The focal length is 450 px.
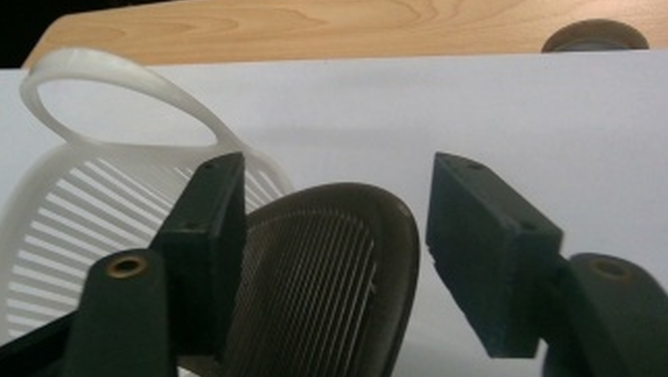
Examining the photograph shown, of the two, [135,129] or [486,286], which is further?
[135,129]

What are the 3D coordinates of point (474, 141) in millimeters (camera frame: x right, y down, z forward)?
(70, -24, 231)

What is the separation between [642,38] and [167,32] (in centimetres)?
36.4

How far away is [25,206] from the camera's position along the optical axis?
19.1 centimetres

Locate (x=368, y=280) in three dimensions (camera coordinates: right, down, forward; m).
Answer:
(0.006, 0.015, 0.076)

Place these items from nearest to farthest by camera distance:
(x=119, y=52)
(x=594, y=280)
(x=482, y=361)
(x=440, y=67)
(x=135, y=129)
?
(x=594, y=280)
(x=482, y=361)
(x=440, y=67)
(x=135, y=129)
(x=119, y=52)

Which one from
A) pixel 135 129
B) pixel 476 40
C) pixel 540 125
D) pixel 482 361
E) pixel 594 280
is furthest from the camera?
pixel 135 129

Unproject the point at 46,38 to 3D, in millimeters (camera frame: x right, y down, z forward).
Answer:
(-334, -175, 489)

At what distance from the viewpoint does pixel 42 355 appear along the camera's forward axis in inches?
2.41

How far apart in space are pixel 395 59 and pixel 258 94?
9.3 centimetres

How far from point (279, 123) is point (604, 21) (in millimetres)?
195

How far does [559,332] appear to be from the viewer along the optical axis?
0.072m

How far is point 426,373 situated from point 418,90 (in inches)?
5.77

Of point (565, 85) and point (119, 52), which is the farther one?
point (119, 52)

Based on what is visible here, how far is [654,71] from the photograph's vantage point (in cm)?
21.7

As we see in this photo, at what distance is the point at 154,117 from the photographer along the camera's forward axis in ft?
1.084

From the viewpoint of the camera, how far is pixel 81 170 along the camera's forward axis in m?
0.202

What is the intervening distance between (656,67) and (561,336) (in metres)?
0.202

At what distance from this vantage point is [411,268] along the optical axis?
0.072 m

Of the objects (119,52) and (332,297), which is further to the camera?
(119,52)

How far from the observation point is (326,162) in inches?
10.03

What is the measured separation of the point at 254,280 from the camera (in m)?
0.092

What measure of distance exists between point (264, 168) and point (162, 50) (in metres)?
0.296
